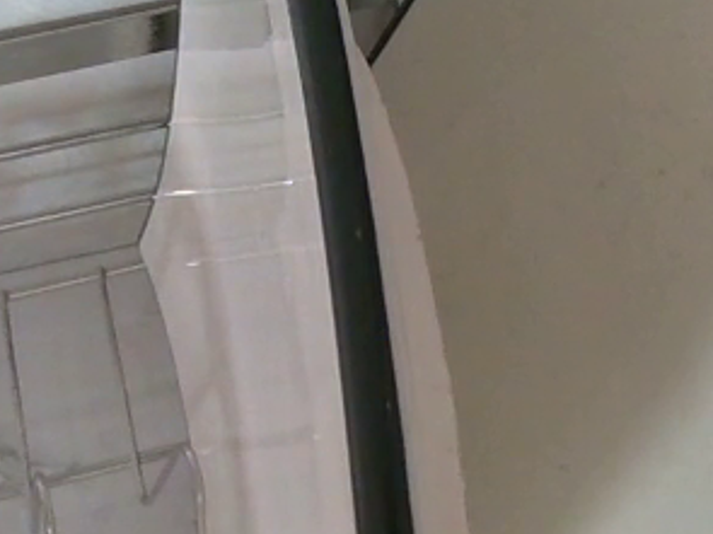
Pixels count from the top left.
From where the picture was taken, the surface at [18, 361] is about 32 cm away.
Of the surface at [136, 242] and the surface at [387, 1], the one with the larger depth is the surface at [136, 242].
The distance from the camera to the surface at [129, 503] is 30 cm.
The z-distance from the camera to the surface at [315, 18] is 8 cm.
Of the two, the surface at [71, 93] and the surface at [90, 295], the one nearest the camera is the surface at [71, 93].
